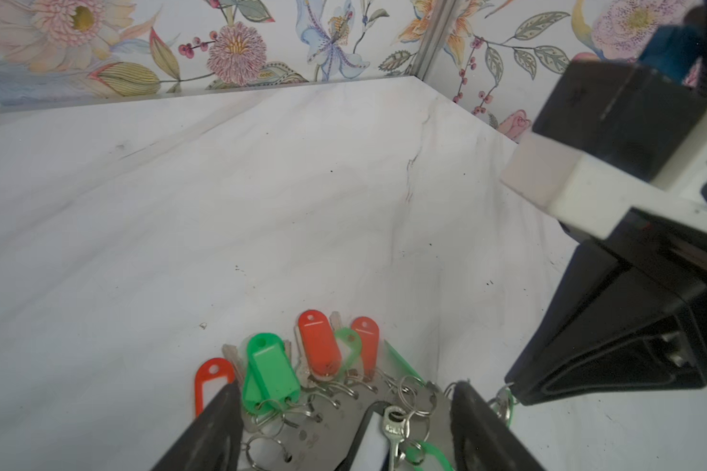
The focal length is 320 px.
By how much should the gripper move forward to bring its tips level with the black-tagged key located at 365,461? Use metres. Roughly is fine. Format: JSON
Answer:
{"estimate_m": 0.04}
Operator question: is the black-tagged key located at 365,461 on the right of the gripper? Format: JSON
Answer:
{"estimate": true}
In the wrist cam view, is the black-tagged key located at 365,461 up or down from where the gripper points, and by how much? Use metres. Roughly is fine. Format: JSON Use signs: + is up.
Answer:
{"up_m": -0.10}
